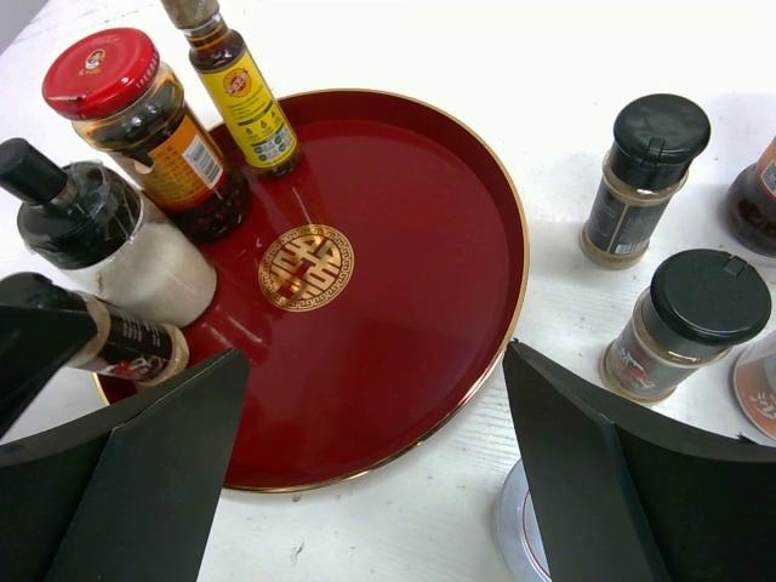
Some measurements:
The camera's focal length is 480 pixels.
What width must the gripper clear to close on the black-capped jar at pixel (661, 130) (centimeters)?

3.8 centimeters

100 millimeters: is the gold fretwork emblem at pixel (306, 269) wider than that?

nope

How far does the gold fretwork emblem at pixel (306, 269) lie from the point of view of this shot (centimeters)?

33.5 centimeters

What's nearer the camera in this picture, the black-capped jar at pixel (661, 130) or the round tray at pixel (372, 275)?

the black-capped jar

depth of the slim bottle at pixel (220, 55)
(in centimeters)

28.9 centimeters

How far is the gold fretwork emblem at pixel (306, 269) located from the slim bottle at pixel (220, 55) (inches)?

5.7 inches

